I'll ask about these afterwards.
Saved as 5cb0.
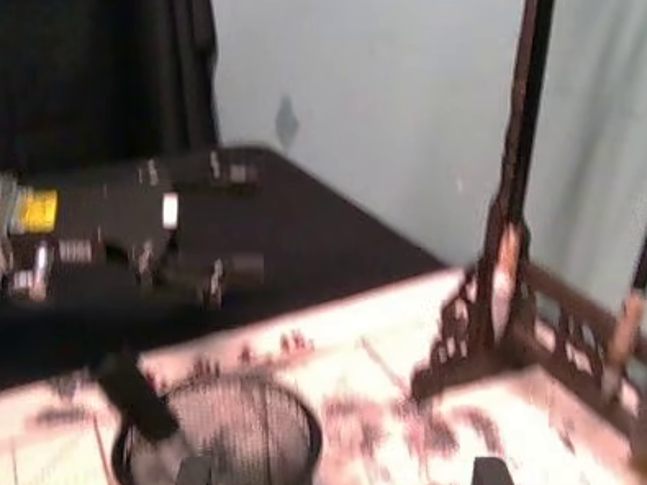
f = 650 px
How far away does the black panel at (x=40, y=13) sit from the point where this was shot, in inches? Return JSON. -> {"value_in": 35.0}
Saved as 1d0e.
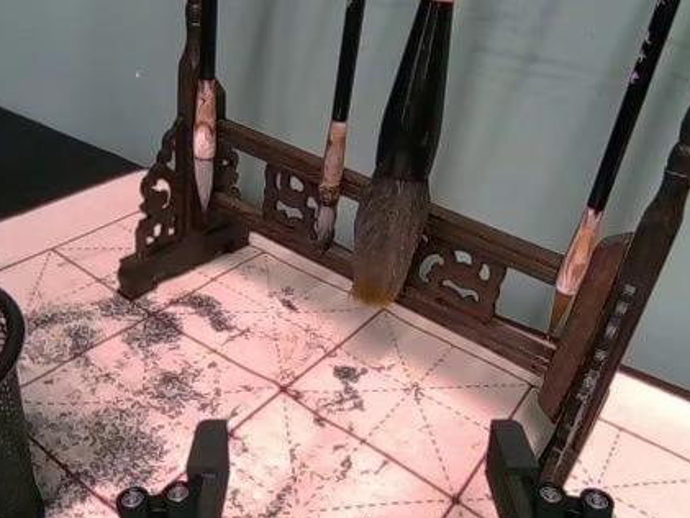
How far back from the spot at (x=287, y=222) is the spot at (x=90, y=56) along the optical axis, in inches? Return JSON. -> {"value_in": 7.3}
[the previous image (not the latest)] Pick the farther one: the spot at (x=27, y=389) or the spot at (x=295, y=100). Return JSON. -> {"value": "spot at (x=295, y=100)"}
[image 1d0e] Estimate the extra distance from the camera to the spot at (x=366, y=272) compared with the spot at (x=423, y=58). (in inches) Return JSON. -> {"value_in": 1.9}
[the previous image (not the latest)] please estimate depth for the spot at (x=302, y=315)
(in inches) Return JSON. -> {"value_in": 22.6}
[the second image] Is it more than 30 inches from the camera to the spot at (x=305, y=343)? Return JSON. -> {"value": false}
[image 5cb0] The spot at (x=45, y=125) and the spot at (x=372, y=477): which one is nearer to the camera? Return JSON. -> {"value": "spot at (x=372, y=477)"}
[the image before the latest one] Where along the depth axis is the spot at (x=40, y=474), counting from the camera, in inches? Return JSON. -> {"value_in": 16.1}
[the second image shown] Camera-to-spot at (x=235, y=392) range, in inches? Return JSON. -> {"value_in": 13.1}
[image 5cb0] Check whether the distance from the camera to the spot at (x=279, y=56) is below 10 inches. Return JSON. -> {"value": false}
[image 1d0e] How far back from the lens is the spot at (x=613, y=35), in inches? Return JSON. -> {"value_in": 13.4}
